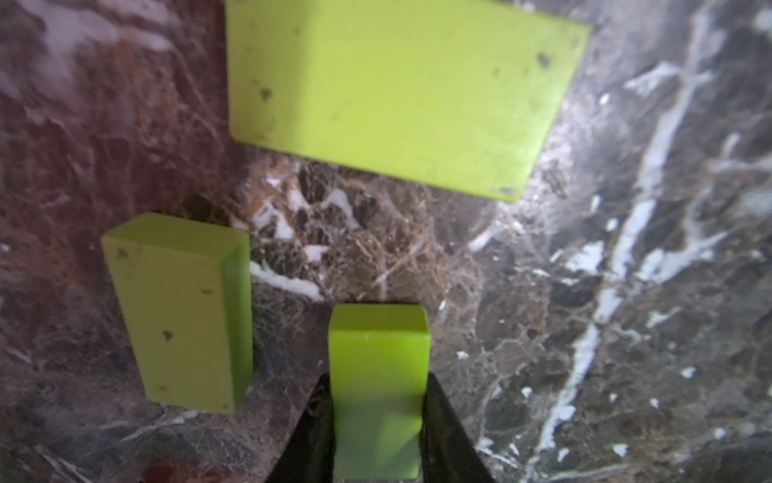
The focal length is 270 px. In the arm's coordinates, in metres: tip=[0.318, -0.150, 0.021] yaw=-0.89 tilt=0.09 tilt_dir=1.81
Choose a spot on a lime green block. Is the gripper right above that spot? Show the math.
Lime green block: pixel (378, 376)
Going straight down, the gripper lands at: (379, 387)
Gap right in the picture ≈ 0.000 m
Gap up in the picture ≈ 0.018 m
Picture right, in the arm's axes = (cos(yaw), sin(yaw)) = (cos(-0.89), sin(-0.89)) = (0.629, -0.777)
Picture up, in the arm's axes = (-sin(yaw), cos(yaw)) = (0.777, 0.629)
Move = gap right × picture right + gap up × picture up = 0.000 × (0.629, -0.777) + 0.018 × (0.777, 0.629) = (0.014, 0.011) m
New position = tip + move = (0.318, -0.150) + (0.014, 0.011) = (0.332, -0.139) m
Length of the move = √(0.014² + 0.011²) = 0.018 m
Lined up (within 0.02 m)? 0.018 < 0.02, so yes
